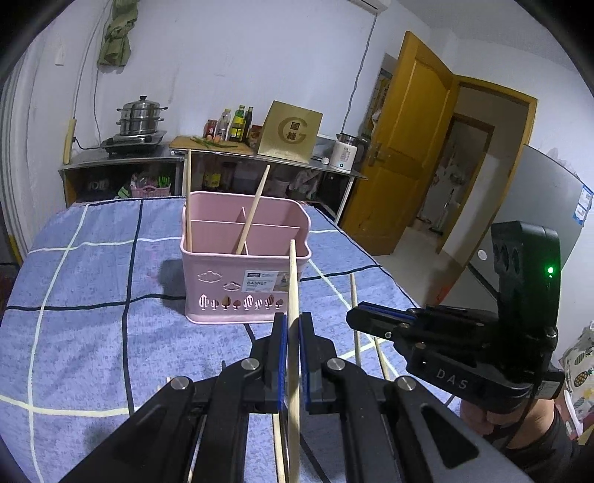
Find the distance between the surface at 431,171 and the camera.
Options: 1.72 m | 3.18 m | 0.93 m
1.72 m
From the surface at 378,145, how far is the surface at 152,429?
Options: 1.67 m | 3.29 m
1.67 m
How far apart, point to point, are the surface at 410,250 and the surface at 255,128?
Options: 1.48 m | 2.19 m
2.19 m
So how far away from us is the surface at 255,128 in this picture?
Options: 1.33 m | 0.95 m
1.33 m
